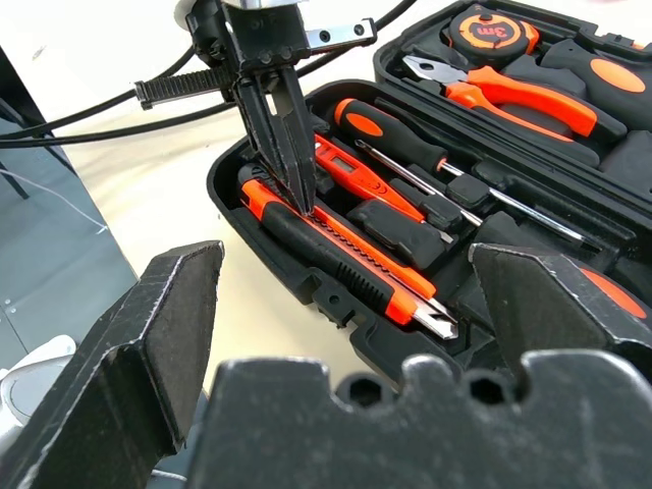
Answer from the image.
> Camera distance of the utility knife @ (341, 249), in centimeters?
Depth: 20.8 centimeters.
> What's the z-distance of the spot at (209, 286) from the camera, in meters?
Estimated at 0.093 meters.
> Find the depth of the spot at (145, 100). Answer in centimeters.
Around 21.1 centimeters.
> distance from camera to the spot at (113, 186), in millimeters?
The depth is 288 millimeters.
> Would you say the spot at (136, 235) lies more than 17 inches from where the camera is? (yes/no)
no
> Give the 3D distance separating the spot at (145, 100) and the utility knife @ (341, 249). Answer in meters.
About 0.128 meters.
